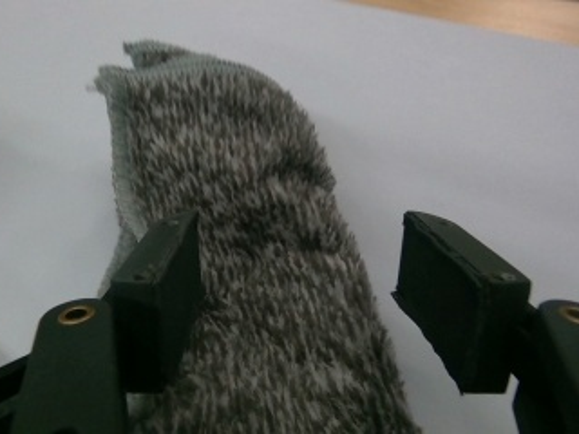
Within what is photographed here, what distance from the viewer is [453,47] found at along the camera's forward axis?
0.205 m

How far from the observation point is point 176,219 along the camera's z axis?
0.302 feet

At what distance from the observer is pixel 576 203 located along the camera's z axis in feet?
0.503

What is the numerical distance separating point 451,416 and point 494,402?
20 mm

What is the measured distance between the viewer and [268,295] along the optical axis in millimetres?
95

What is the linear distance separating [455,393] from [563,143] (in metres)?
0.115

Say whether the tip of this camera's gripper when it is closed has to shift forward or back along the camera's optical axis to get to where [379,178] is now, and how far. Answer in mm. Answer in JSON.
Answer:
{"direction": "forward", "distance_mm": 54}

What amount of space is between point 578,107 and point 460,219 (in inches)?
3.22

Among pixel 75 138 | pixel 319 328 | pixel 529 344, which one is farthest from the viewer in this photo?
pixel 75 138

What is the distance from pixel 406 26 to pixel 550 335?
0.199 m

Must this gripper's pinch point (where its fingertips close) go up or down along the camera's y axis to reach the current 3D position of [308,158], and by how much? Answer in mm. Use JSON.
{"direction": "up", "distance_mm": 25}

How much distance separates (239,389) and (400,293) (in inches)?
1.86

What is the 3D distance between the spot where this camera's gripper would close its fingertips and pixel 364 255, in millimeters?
45

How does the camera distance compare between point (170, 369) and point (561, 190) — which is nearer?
point (170, 369)

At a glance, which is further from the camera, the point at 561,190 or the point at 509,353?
the point at 561,190

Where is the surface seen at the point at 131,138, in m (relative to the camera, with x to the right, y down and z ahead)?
(-0.051, -0.026, 0.125)

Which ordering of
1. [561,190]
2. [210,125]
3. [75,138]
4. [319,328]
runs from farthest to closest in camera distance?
[75,138] → [561,190] → [210,125] → [319,328]

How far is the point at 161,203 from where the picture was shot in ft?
0.378

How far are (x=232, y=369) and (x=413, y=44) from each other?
0.628 ft

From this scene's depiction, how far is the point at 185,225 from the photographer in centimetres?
8.9

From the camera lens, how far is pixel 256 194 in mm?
114

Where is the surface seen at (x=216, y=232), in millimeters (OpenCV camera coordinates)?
(-21, 4, 110)

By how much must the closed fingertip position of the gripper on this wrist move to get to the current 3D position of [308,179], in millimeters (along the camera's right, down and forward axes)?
(3, -18, 10)

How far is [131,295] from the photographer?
66 millimetres

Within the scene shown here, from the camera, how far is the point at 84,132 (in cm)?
19.4

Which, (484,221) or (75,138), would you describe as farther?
(75,138)

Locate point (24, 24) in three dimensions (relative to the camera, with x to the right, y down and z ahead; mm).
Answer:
(-175, -128, 249)
